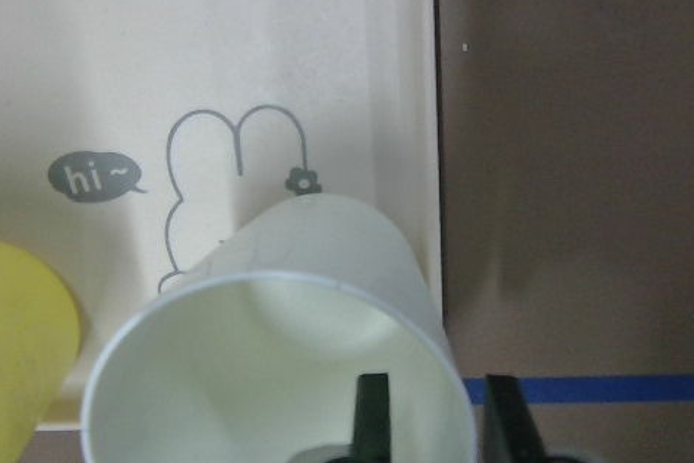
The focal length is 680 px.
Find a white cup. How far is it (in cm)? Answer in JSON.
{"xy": [232, 378], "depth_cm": 18.9}
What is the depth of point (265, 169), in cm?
20.3
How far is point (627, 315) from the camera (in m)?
0.216
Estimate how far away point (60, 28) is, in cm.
19.3
